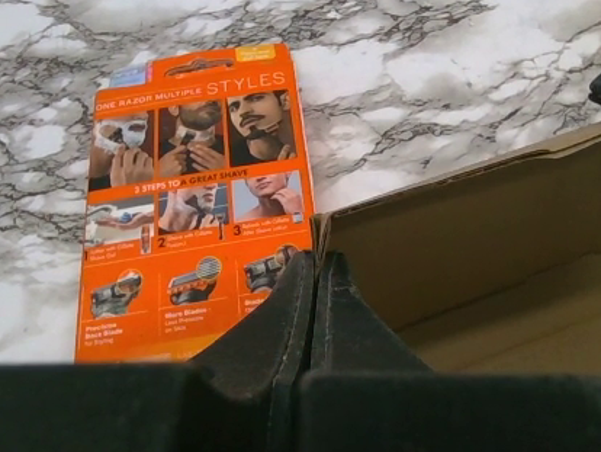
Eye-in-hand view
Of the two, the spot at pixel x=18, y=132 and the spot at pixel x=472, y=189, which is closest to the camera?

spot at pixel x=472, y=189

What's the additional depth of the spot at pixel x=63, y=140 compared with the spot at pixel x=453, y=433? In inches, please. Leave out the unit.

10.8

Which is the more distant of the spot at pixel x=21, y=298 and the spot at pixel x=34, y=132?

spot at pixel x=34, y=132

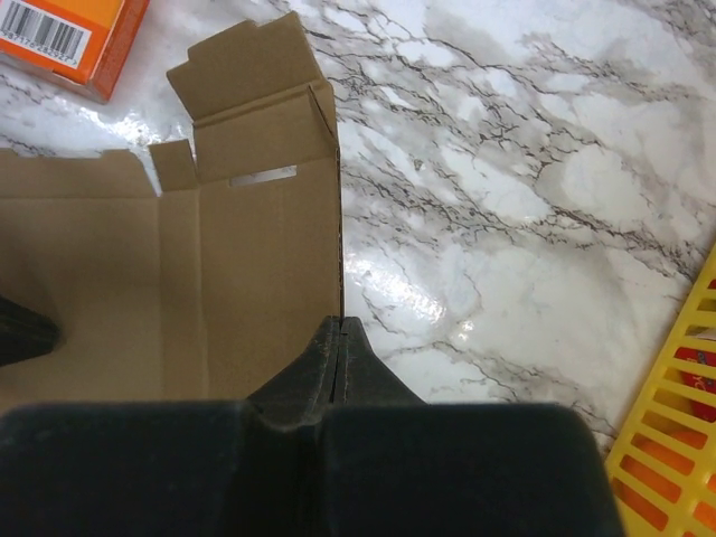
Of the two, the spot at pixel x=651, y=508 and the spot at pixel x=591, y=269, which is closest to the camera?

spot at pixel x=651, y=508

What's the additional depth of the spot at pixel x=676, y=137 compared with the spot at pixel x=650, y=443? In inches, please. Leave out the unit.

1.6

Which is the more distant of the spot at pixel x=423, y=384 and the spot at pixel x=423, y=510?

spot at pixel x=423, y=384

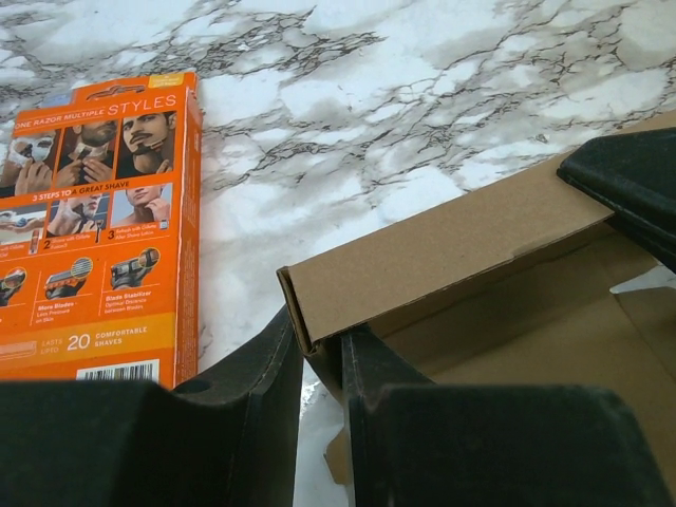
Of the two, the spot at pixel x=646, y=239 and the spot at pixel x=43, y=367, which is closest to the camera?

spot at pixel x=646, y=239

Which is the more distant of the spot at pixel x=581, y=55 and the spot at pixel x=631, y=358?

spot at pixel x=581, y=55

